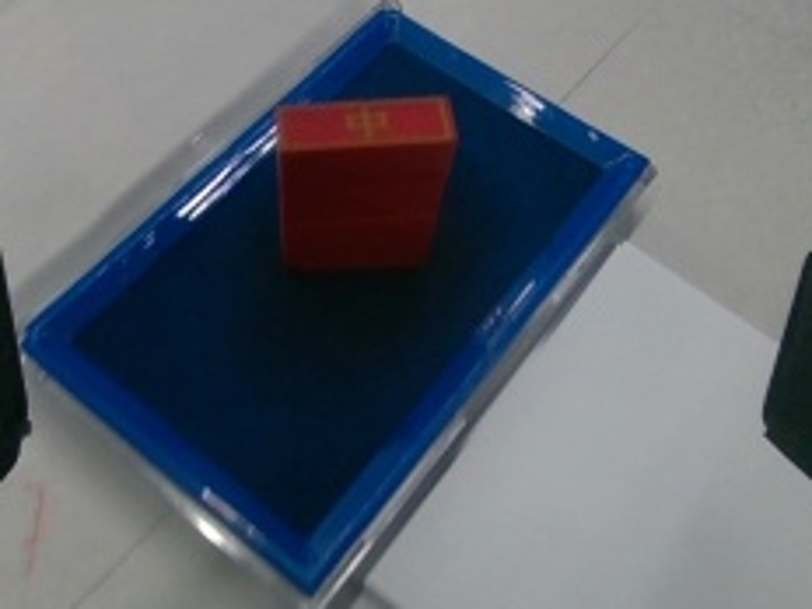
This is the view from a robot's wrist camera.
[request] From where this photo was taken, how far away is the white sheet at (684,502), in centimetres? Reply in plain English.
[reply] Roughly 16.5 cm from the viewpoint.
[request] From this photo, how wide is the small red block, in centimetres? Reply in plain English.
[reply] 3.1 cm, roughly.
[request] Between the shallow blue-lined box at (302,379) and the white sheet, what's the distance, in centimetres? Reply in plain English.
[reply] That's roughly 8.7 cm.
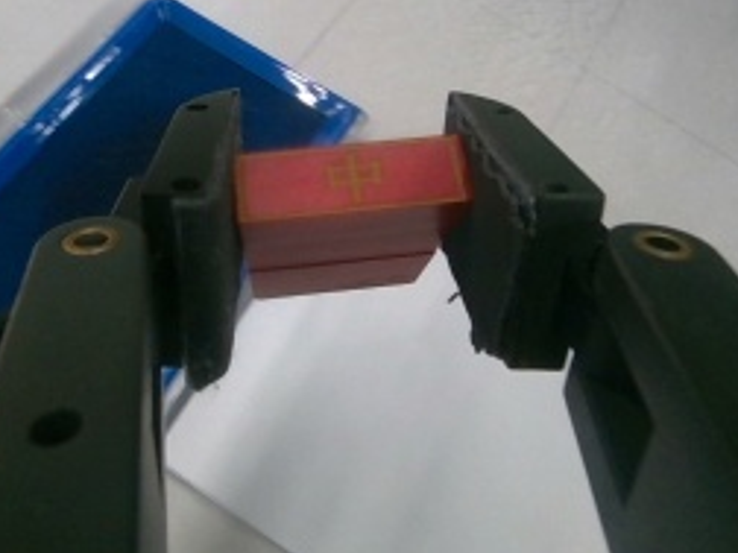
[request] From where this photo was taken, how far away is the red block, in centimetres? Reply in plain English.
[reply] Roughly 9.9 cm from the viewpoint.
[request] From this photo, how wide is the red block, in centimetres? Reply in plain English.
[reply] 3.4 cm, roughly.
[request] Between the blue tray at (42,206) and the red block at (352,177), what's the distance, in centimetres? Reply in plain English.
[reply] That's roughly 11.8 cm.
